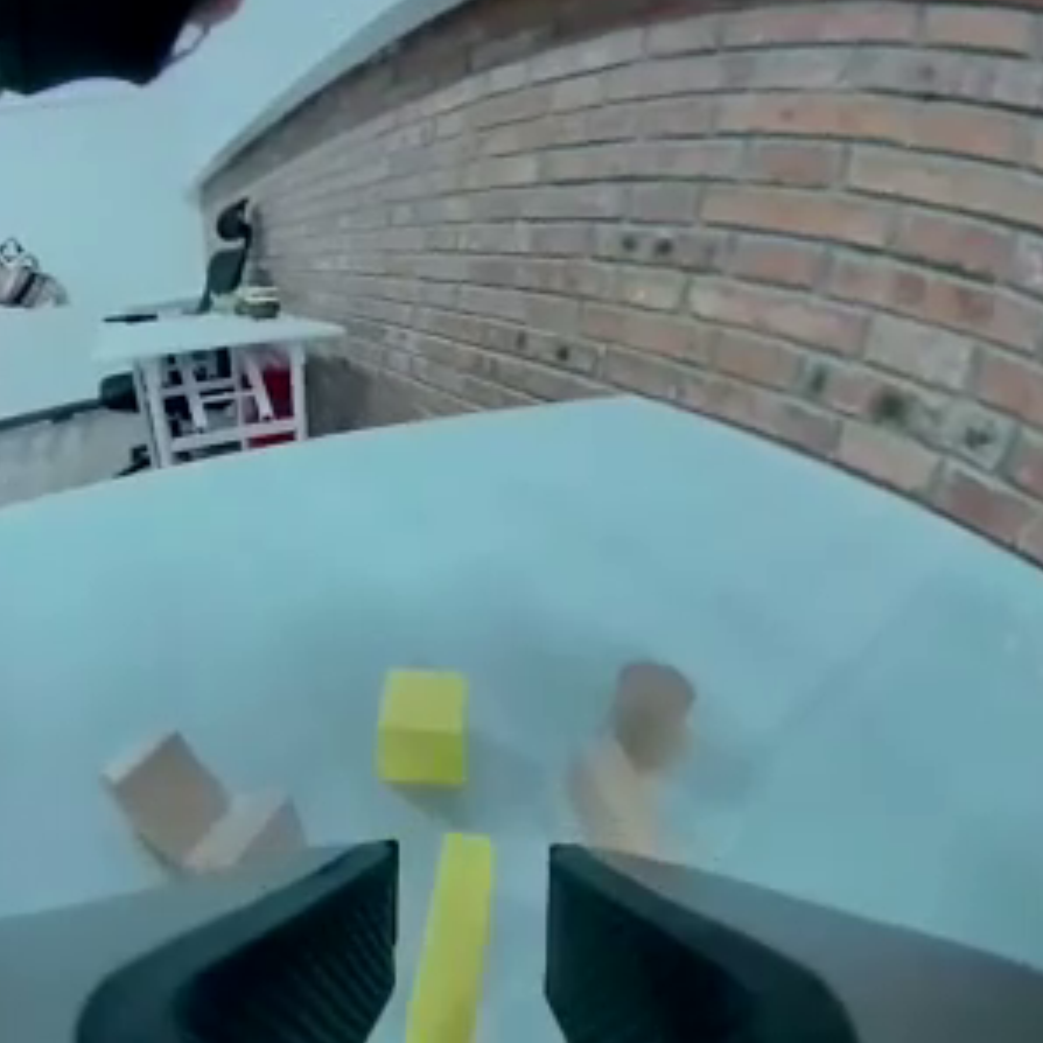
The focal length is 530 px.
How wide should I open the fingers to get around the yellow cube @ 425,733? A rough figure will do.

Around 0.03 meters across.

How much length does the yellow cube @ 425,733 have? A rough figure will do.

I'd say 0.04 meters.

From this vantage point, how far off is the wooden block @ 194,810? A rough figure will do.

The camera is 0.16 meters from the wooden block @ 194,810.

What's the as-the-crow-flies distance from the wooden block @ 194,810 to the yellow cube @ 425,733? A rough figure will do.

I get 0.08 meters.

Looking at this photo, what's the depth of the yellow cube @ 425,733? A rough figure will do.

About 0.18 meters from the camera.

